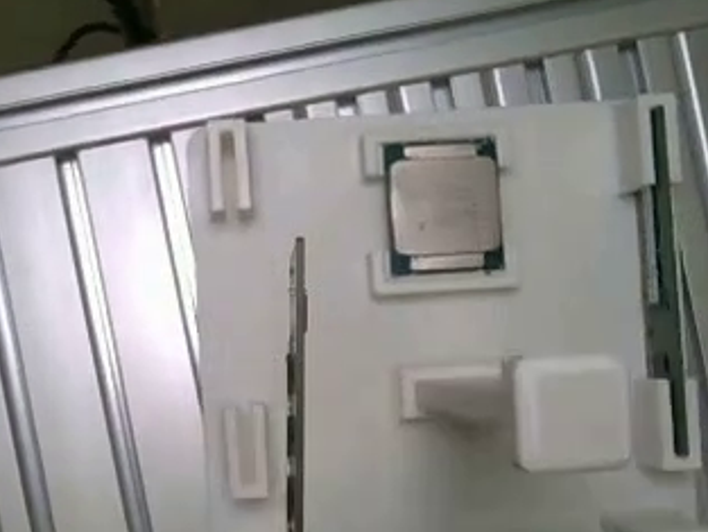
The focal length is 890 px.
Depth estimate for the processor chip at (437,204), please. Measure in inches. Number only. 14.3
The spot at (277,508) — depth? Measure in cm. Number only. 35.2
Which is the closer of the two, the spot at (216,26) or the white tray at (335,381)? white tray at (335,381)
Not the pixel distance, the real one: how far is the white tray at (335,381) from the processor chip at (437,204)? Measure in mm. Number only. 81
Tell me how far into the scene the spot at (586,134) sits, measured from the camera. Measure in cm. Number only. 38.7
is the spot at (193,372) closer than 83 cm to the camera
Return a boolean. true
